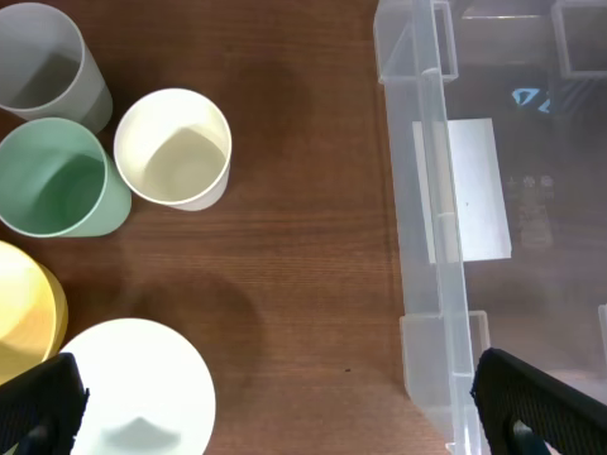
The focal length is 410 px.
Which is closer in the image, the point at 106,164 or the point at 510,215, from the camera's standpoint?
the point at 106,164

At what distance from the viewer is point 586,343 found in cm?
35.4

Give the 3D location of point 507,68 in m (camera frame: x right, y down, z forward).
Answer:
(0.187, -0.146, 0.384)

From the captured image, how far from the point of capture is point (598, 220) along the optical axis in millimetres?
371

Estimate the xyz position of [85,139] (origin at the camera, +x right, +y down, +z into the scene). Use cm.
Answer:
(-15.0, -6.0, 27.4)

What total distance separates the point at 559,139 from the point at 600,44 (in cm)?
10.6

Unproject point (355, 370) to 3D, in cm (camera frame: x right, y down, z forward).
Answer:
(4.2, 11.6, 33.4)

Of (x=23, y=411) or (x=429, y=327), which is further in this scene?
(x=429, y=327)

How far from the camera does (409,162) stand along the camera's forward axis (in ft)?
1.157

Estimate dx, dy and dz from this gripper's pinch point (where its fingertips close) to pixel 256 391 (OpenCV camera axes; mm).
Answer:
(-33, 97, 230)

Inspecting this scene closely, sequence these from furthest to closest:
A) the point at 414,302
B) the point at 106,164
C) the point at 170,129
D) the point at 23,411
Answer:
1. the point at 414,302
2. the point at 170,129
3. the point at 106,164
4. the point at 23,411

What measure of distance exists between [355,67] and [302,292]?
20.7 centimetres

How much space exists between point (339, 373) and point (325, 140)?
19.6 centimetres

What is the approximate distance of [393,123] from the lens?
0.364 m

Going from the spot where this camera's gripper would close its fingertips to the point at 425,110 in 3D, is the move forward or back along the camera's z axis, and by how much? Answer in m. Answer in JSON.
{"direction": "forward", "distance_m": 0.139}

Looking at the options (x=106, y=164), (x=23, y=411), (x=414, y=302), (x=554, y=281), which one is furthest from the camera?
(x=554, y=281)

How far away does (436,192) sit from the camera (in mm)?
225

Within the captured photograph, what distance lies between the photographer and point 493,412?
90mm

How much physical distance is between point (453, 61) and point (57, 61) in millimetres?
339

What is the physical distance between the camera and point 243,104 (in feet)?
1.181

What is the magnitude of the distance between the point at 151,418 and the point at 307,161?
24.4 centimetres

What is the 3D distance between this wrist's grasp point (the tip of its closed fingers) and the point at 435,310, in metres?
0.167

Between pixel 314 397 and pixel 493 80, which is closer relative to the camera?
pixel 314 397

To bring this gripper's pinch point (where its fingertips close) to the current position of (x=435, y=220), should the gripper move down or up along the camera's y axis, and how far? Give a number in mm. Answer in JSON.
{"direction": "up", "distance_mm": 38}

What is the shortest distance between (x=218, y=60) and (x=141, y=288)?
21.1 cm

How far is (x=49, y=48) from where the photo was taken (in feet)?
0.991

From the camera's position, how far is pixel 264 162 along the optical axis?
35.4 centimetres
